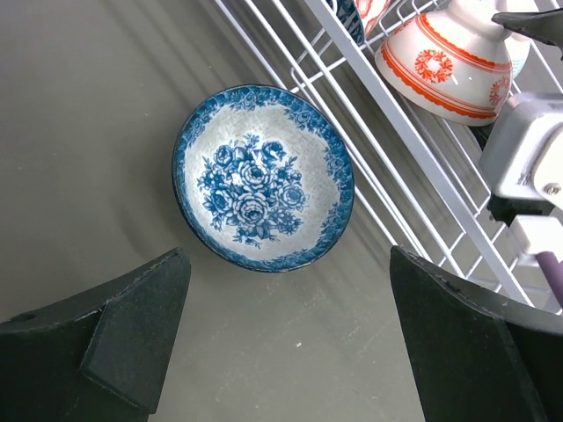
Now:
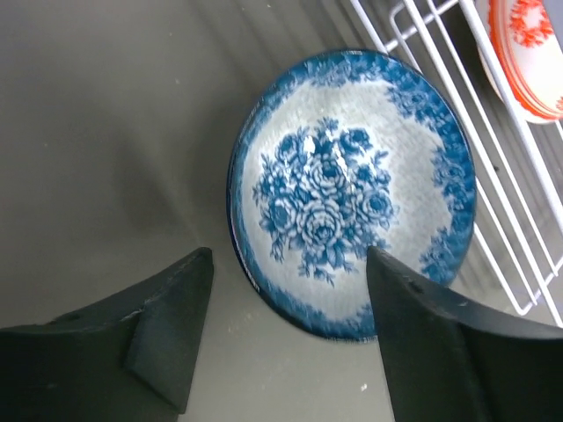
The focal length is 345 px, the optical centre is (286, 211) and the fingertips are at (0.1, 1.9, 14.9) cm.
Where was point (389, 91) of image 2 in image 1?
[286, 112]
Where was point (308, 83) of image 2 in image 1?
[227, 105]
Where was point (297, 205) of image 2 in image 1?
[233, 195]
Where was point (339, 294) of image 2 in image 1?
[263, 253]
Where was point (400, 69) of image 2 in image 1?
[289, 96]
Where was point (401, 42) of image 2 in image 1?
[300, 88]
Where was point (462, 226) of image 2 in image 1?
[346, 198]
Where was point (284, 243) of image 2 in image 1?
[223, 220]
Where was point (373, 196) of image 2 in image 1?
[290, 189]
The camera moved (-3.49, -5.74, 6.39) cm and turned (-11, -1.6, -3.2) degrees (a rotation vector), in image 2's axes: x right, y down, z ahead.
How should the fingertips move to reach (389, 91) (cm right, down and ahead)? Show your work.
Same point in image 1: (286, 112)
Lens distortion: small
Without the rotation = (286, 112) rotated by (11, 1.6, 3.2) degrees = (304, 36)
Shift in x = 304 - 389 = -85 px
Pixels from centre = 304 - 286 = 18 px
Depth = (focal length * move right - pixels from centre * move ahead) / shift = (345 * (-3.49) - 18 * 6.39) / (-85) = (-1204.05 - 115.02) / (-85) = -1319.07 / (-85) = 15.5 cm
Right of the camera = (x - centre x) * depth / focal length = (389 - 286) * 15.5 / 345 = 4.6 cm
Down from the camera = (y - centre y) * depth / focal length = (91 - 211) * 15.5 / 345 = -5.4 cm
Offset = (right, down, depth) - fingertips = (4.6, -5.4, 15.5) - (0.1, 1.9, 14.9) = (4.5, -7.3, 0.6) cm
If I closed now, would that point be between the fingertips? no
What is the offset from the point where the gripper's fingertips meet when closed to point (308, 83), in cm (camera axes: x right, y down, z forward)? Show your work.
Same point in image 1: (227, 105)
Lens distortion: small
Without the rotation = (227, 105) rotated by (11, 1.6, 3.2) degrees = (241, 24)
Shift in x = 241 - 308 = -67 px
Pixels from centre = 241 - 286 = -45 px
Depth = (focal length * move right - pixels from centre * move ahead) / shift = (345 * (-3.49) - (-45) * 6.39) / (-67) = (-1204.05 - (-287.55)) / (-67) = -916.5 / (-67) = 13.7 cm
Right of the camera = (x - centre x) * depth / focal length = (308 - 286) * 13.7 / 345 = 0.9 cm
Down from the camera = (y - centre y) * depth / focal length = (83 - 211) * 13.7 / 345 = -5.1 cm
Offset = (right, down, depth) - fingertips = (0.9, -5.1, 13.7) - (0.1, 1.9, 14.9) = (0.8, -7.0, -1.2) cm
If I closed now, would that point be between the fingertips? no
